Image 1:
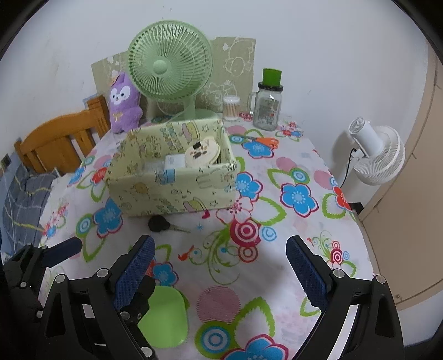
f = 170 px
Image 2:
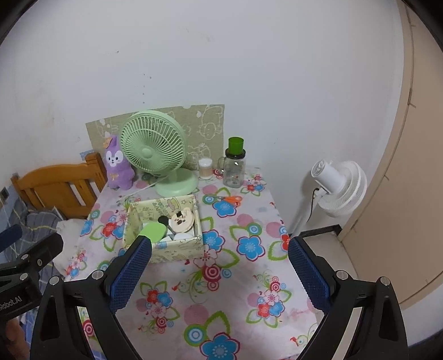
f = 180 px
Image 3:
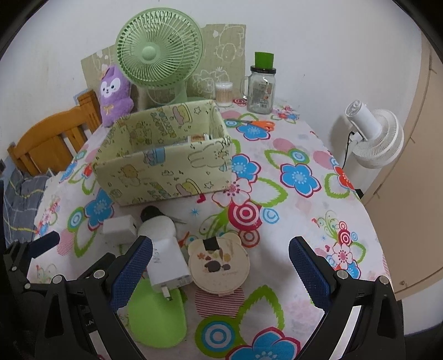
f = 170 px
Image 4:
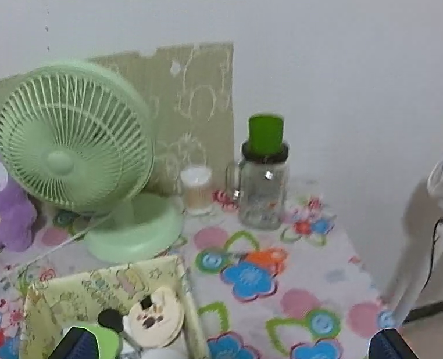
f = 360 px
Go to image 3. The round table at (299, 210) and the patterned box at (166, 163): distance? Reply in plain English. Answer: I get 0.206 m.
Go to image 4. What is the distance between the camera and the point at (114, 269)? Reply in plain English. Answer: It's about 0.402 m away.
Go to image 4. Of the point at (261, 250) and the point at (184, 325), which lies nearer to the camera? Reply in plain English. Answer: That would be the point at (184, 325).
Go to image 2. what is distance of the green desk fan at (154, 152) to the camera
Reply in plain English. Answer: The camera is 0.459 m from the green desk fan at (154, 152).
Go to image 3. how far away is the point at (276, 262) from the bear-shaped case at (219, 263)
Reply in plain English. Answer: That's roughly 0.073 m.
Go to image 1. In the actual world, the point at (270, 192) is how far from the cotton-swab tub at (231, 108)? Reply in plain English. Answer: They're about 0.320 m apart.
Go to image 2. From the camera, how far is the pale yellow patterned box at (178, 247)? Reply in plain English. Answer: About 0.378 m from the camera.
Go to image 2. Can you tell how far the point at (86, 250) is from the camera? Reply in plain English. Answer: Around 0.410 m.
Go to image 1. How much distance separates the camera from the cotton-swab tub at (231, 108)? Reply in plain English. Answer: 0.494 m, roughly.
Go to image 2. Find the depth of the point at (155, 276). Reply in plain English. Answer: I'd estimate 0.381 m.
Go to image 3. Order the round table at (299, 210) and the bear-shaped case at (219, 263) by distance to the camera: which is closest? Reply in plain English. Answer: The bear-shaped case.
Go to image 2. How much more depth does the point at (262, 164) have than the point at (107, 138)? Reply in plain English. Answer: My estimate is 0.188 m.
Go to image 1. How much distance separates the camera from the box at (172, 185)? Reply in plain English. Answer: It's about 0.228 m away.
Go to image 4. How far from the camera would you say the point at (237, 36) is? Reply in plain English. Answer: I'd say 0.565 m.
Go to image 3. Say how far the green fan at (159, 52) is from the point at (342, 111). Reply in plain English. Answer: Around 0.762 m, point to point.
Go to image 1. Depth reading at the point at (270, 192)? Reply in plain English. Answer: 0.318 m.
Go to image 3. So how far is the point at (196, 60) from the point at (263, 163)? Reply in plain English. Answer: Estimated: 0.267 m.
